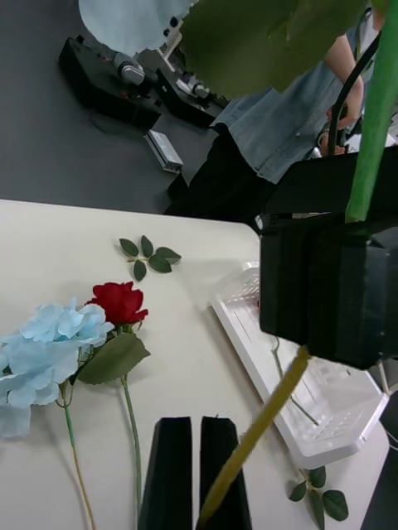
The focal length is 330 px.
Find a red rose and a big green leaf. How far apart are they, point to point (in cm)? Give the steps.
Red rose: at (118, 304), depth: about 45.8 cm
Big green leaf: at (119, 356), depth: about 42.4 cm
Offset in the image plane: about 6.5 cm
Depth offset = 45.8 - 42.4 = 3.4 cm
Distance = sqrt(offset in the image plane^2 + depth offset^2) = sqrt(6.5^2 + 3.4^2) = 7.3 cm
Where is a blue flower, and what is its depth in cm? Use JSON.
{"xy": [35, 363], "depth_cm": 30.5}
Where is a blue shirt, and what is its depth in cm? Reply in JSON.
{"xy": [269, 131], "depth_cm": 114.6}
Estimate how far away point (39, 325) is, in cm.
33.3
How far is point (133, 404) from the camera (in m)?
0.444
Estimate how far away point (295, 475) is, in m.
0.555
